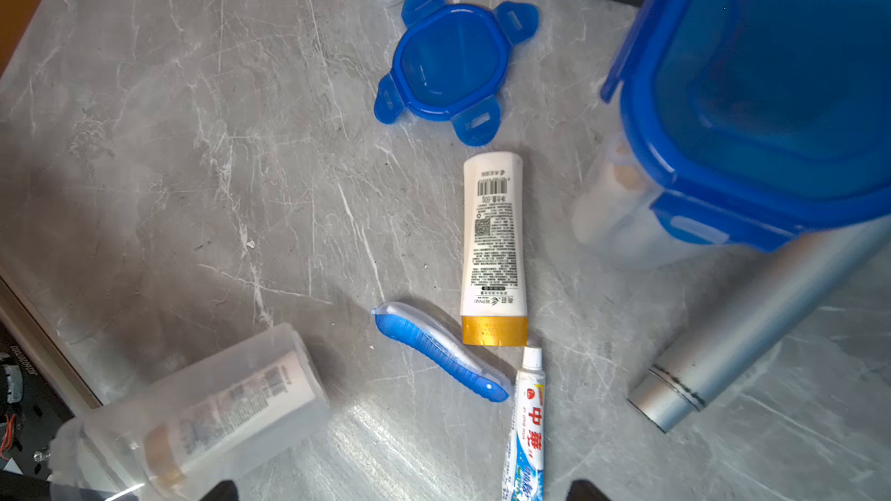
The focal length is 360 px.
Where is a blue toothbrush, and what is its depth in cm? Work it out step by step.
Pixel: (442, 349)
Endpoints: (379, 306), (513, 391)
Span in the image = √((513 − 379)² + (391 − 306)²) = 159 px
Physical span ≈ 10.6 cm
Depth = focal length × physical span ÷ span in the image = 360 × 10.6 ÷ 159 = 24.0 cm
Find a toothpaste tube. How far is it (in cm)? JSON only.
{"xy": [524, 436], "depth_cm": 23.1}
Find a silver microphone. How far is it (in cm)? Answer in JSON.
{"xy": [738, 335], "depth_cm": 19.4}
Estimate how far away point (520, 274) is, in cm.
23.3
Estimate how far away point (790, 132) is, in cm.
9.8
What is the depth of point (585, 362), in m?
0.239
